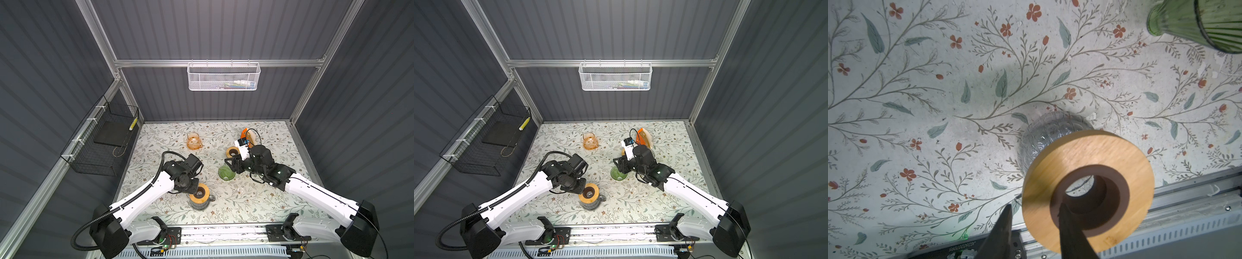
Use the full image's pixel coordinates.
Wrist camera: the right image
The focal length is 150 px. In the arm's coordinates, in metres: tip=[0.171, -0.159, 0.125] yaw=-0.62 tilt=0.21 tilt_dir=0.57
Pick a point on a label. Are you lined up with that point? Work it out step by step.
Label: at (962, 248)
Where the gripper would land: (1032, 202)
Gap right in the picture ≈ -0.110 m
Gap up in the picture ≈ -0.172 m
Picture right, in the arm's axes = (cos(yaw), sin(yaw)) = (cos(-0.62), sin(-0.62)) = (0.814, -0.581)
Picture up, in the arm's axes = (-sin(yaw), cos(yaw)) = (0.581, 0.814)
Move = gap right × picture right + gap up × picture up = -0.110 × (0.814, -0.581) + (-0.172) × (0.581, 0.814) = (-0.189, -0.076) m
Goal = tip + move = (0.171, -0.159) + (-0.189, -0.076) = (-0.018, -0.235) m
Length of the move = √((-0.189)² + (-0.076)²) = 0.204 m
Lined up (within 0.02 m)? 0.204 ≥ 0.02, so no
